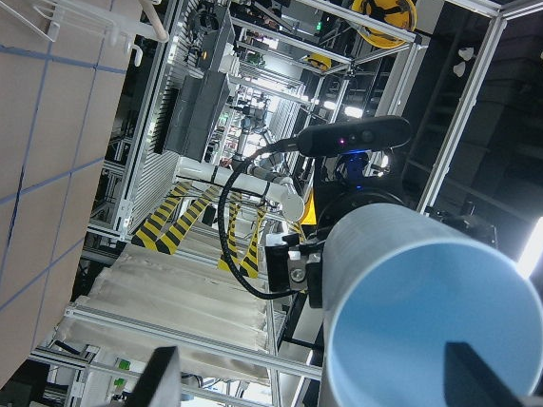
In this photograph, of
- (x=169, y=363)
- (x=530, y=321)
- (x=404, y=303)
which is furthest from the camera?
(x=404, y=303)

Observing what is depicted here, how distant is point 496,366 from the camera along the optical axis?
0.605 feet

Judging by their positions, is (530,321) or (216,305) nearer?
(530,321)

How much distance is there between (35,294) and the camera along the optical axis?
1033mm

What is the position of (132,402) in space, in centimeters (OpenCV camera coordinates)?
(-3.5, 5.1, 11.4)

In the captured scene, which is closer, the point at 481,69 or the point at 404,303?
the point at 404,303

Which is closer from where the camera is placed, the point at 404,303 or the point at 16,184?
the point at 404,303

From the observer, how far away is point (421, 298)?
0.742 ft

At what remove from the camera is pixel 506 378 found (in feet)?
0.593

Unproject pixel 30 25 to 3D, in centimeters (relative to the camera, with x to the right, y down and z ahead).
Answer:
(-34.6, -25.6, 63.1)

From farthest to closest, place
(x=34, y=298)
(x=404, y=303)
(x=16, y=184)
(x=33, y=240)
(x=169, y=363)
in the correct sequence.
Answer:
(x=34, y=298) > (x=33, y=240) > (x=16, y=184) > (x=404, y=303) > (x=169, y=363)

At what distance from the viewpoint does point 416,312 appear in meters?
0.224

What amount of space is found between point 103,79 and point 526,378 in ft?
3.430

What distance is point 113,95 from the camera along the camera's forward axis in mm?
1138

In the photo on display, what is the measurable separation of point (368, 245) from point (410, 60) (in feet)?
5.860

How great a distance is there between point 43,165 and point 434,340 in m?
0.825

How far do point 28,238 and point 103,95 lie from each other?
1.255 feet

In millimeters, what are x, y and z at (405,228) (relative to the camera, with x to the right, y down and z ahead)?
(59, 11, 193)

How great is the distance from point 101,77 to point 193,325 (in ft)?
4.233

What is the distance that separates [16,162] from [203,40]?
1.571 m

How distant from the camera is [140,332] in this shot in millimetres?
1499

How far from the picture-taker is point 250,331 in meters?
2.059

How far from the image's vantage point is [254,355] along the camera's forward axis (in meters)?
1.615
